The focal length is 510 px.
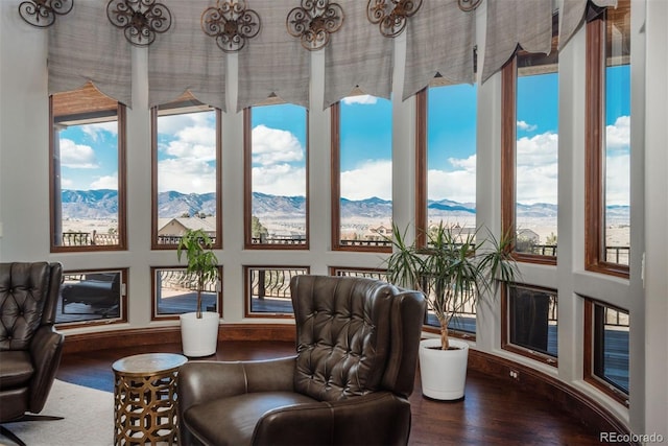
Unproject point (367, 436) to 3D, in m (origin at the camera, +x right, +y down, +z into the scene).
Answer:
(0.14, 0.85, 2.02)

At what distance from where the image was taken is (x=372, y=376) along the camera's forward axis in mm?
2193

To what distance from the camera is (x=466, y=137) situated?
439 centimetres

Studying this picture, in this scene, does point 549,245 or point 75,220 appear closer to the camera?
point 549,245

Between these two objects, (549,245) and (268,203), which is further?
(268,203)

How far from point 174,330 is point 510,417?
3.48m

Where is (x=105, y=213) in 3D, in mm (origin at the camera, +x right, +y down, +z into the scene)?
(-2332, -96, 5164)

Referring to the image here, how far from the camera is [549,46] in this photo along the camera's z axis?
3354mm

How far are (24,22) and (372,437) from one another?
472 cm

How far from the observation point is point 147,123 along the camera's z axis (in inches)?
205

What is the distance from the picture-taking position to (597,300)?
3059 millimetres

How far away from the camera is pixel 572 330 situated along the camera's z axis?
3279 mm

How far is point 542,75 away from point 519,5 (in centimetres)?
53

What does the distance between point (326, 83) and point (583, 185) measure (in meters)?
2.69

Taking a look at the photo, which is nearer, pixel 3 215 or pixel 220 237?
pixel 3 215

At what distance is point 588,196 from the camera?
10.5ft

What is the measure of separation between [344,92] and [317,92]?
41 centimetres

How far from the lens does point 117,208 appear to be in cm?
520

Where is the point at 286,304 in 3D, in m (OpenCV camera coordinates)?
(-0.51, 0.88, 5.46)

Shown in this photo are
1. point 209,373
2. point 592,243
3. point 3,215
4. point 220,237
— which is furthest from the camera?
point 220,237

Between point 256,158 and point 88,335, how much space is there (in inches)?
96.2

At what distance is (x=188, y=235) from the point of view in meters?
4.83

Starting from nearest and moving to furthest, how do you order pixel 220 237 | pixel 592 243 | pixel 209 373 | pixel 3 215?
pixel 209 373 → pixel 592 243 → pixel 3 215 → pixel 220 237
